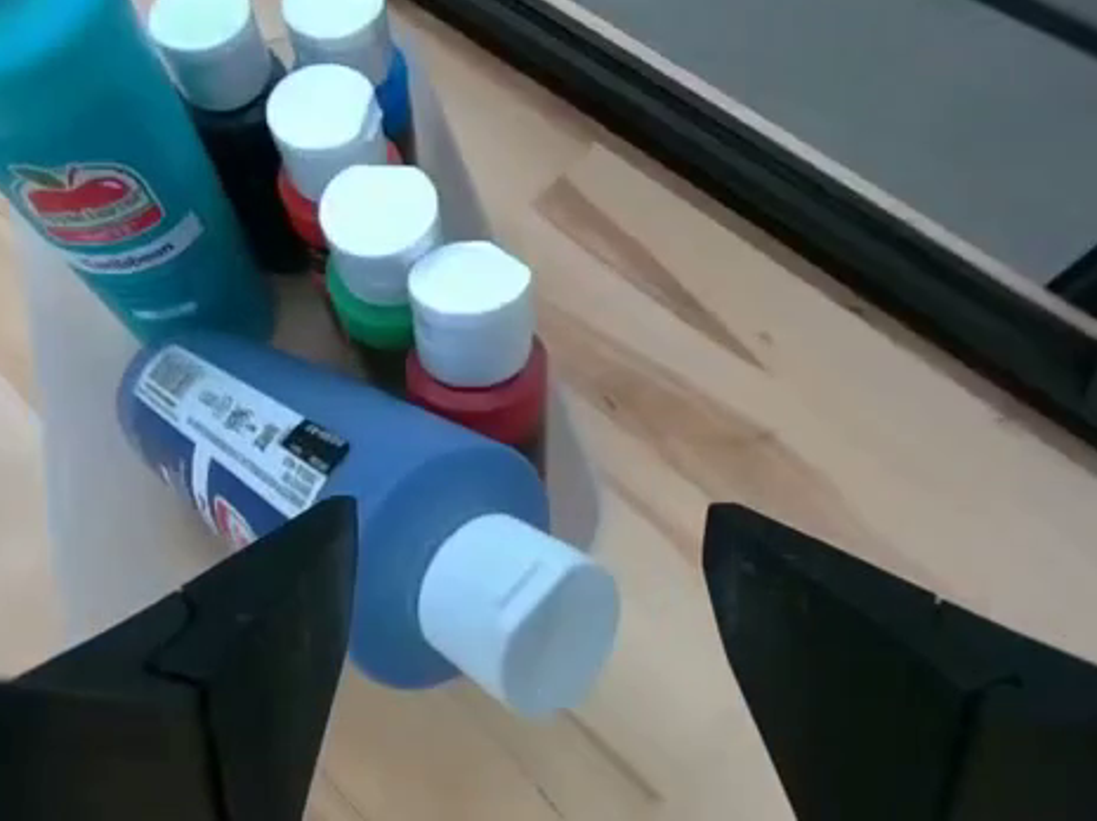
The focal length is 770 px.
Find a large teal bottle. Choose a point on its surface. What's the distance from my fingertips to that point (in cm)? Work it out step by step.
Where the fingertips would meet: at (536, 530), depth: about 10.9 cm
Large teal bottle: at (15, 50), depth: about 14.5 cm
Ahead = object depth - fingertip depth = 14.5 - 10.9 = 3.6 cm
Right of the fingertips: about -9.6 cm
Down from the fingertips: about -8.5 cm
Straight-line distance = sqrt(ahead^2 + right^2 + down^2) = sqrt(3.6^2 + (-9.6)^2 + (-8.5)^2) = 13.3 cm
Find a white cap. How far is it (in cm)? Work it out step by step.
Position in the image: (517, 595)
Edges: (437, 558), (600, 666)
Apparent span = sqrt((600 - 437)^2 + (666 - 558)^2) = 196 px
Physical span: about 3.3 cm
Distance from the camera = focal length * physical span / apparent span = 770 * 3.3 / 196 = 13.0 cm
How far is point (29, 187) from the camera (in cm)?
17.0
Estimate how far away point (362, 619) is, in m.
0.130
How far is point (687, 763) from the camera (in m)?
0.218
